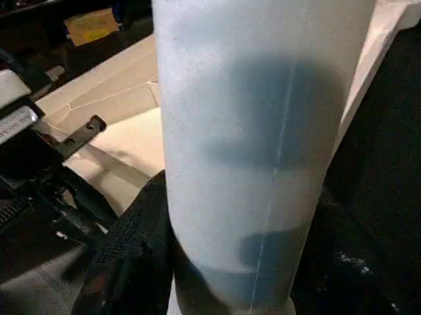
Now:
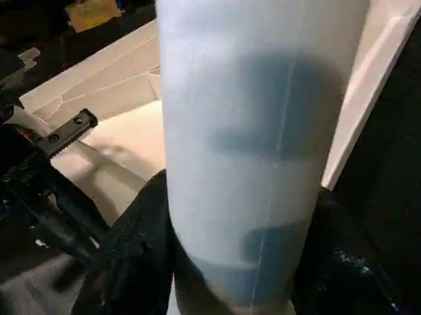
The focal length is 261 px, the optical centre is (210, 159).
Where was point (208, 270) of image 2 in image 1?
moved
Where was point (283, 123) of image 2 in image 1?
moved
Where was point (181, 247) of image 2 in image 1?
on the gripper
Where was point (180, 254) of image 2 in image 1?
on the gripper
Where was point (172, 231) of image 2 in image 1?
on the gripper
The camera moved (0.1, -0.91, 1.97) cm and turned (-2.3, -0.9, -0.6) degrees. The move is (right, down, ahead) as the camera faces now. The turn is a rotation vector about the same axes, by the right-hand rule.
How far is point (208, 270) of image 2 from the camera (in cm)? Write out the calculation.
Match in image 1: it moved, so can't triangulate
Depth ~ 6.8 cm
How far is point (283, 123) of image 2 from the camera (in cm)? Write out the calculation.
Match in image 1: it moved, so can't triangulate
Depth ~ 4.8 cm
